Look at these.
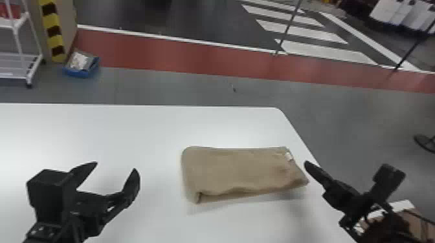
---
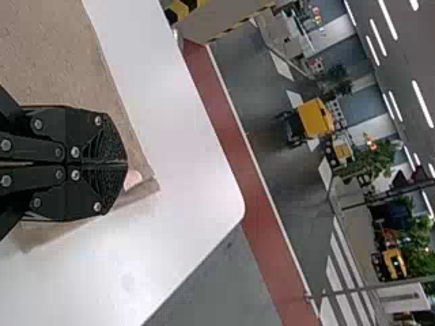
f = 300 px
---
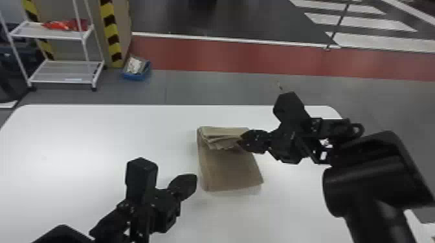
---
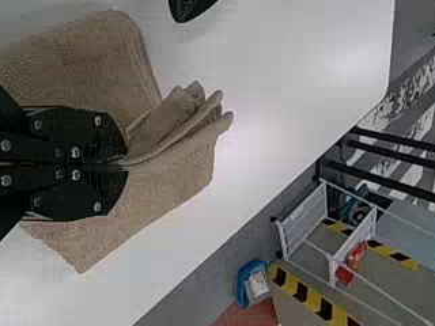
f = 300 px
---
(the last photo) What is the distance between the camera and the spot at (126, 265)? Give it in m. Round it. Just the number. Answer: 0.39
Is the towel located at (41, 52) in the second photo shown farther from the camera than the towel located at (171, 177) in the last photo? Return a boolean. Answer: False
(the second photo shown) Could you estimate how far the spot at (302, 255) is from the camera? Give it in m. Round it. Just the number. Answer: 3.51
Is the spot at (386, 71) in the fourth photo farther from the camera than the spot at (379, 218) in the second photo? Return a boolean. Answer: False
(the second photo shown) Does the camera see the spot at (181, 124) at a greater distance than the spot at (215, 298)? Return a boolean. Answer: False
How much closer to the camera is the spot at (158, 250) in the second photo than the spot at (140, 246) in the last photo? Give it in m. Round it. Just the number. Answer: 0.05
